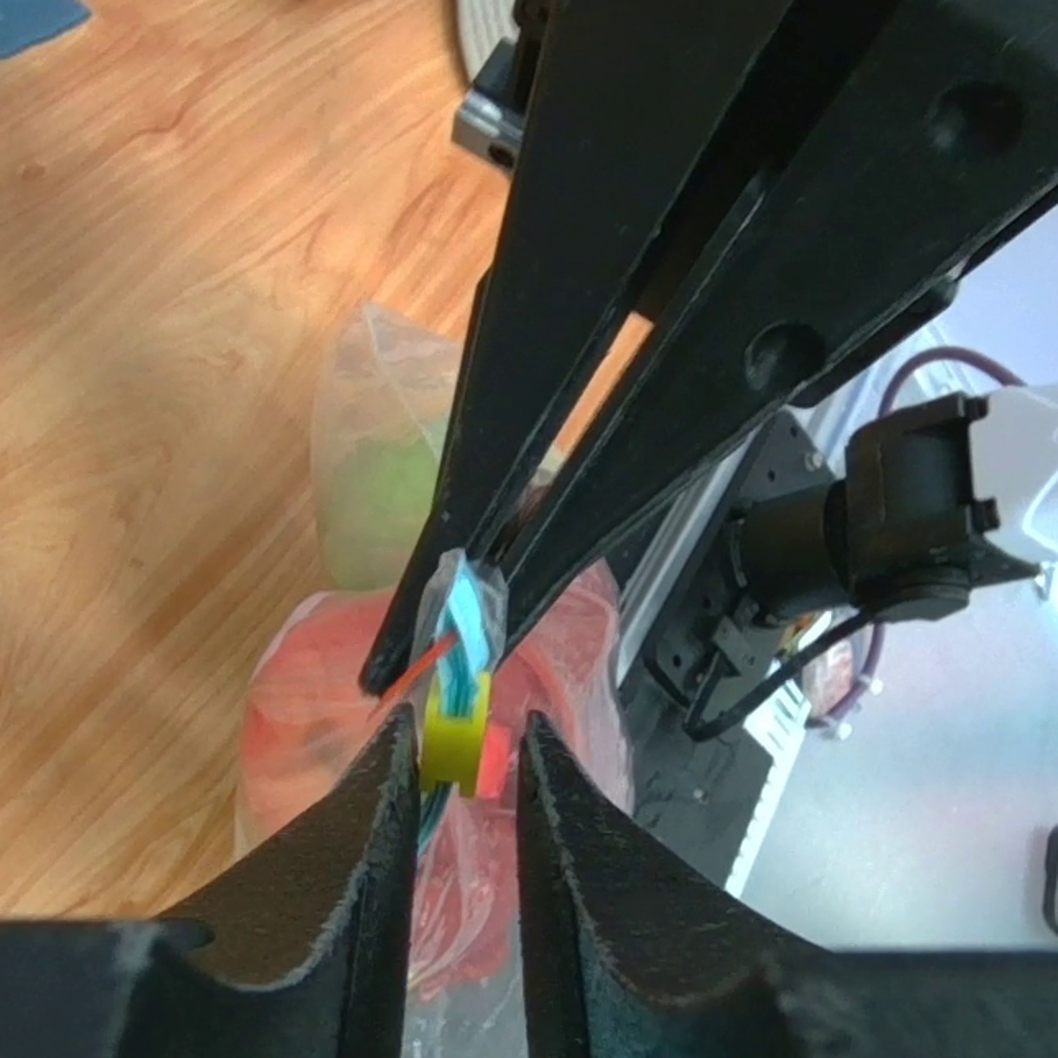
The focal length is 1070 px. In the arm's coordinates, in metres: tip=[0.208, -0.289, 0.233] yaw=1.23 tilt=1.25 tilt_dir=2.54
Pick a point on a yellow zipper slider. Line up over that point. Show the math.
Yellow zipper slider: at (460, 730)
Going straight down, the gripper lands at: (21, 825)
Gap right in the image ≈ -0.008 m, after correcting for the viewing angle (in raw pixels, the point is right of the landing spot)
Gap up in the image ≈ -0.001 m
Image right, in the arm's axes = (cos(yaw), sin(yaw)) = (cos(1.23), sin(1.23)) = (0.334, 0.942)
Image up, in the arm's axes = (-sin(yaw), cos(yaw)) = (-0.942, 0.334)
Move = gap right · image right + gap up · image up = -0.008 · (0.334, 0.942) + (-0.001) · (-0.942, 0.334) = (-0.002, -0.008) m
New position = tip + move = (0.208, -0.289) + (-0.002, -0.008) = (0.206, -0.297) m
Length of the move = √((-0.002)² + (-0.008)²) = 0.008 m
Lined up already (within 0.02 m)? 0.008 < 0.02, so yes
